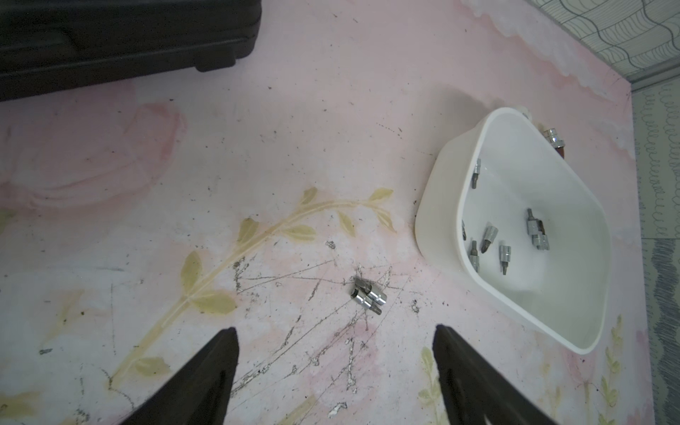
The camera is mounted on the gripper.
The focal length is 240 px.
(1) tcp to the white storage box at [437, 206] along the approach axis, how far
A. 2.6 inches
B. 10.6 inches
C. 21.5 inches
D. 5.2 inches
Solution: D. 5.2 inches
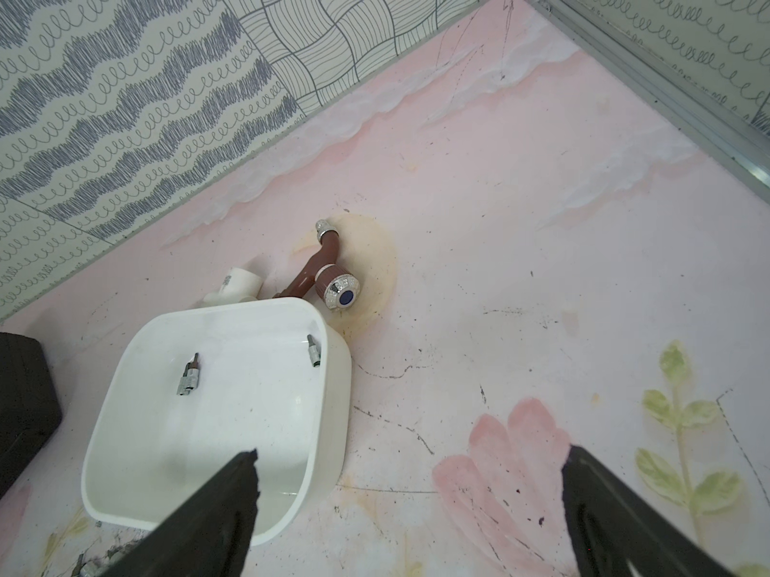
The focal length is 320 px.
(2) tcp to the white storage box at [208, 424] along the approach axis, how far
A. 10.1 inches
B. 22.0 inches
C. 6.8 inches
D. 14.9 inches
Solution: C. 6.8 inches
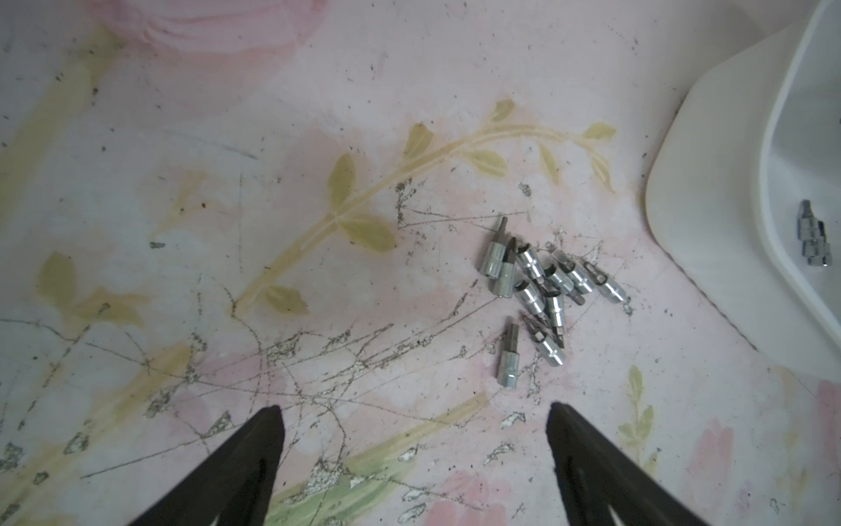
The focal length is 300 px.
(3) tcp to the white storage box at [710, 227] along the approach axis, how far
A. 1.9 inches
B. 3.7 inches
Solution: B. 3.7 inches
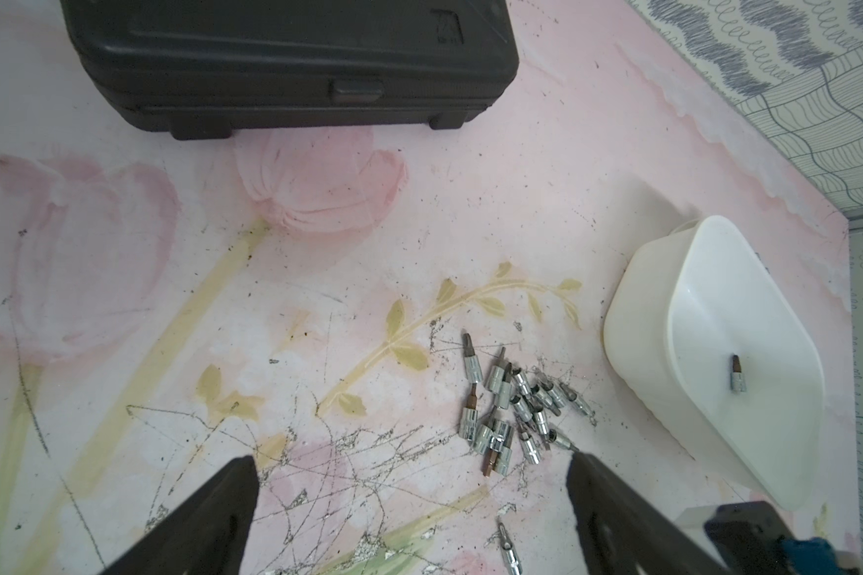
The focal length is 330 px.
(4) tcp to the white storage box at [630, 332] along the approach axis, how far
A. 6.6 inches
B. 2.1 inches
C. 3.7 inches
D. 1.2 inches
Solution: A. 6.6 inches
